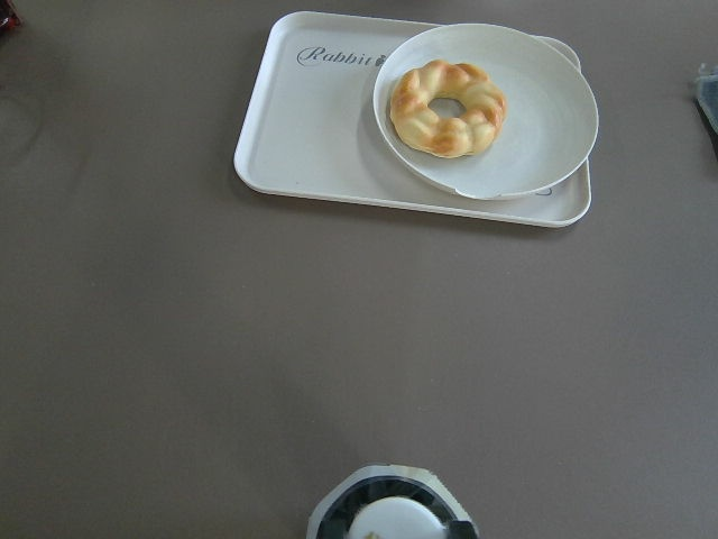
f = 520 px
> Point <181, 284> — depth? A rough figure will do. Tell me briefly.
The depth at point <181, 284> is 41 centimeters.
> Along the viewing direction, how far away is point <249, 98>? A rough figure will do. Tell me briefly.
The photo places point <249, 98> at a depth of 50 centimeters.
> Can you estimate how far point <304, 213> is from point <14, 280>? A rough figure will do. Use a full sentence.
A straight line from point <14, 280> to point <304, 213> would be 23 centimeters long.
> For my depth test, please say which of point <304, 213> and point <346, 408> is the farther object. Use a full sentence.
Depth comparison of point <304, 213> and point <346, 408>: the farther is point <304, 213>.
> How far back from the lens is point <14, 280>? A rough figure will do. Use a full sentence.
From the viewpoint of this photo, point <14, 280> is 41 centimeters away.
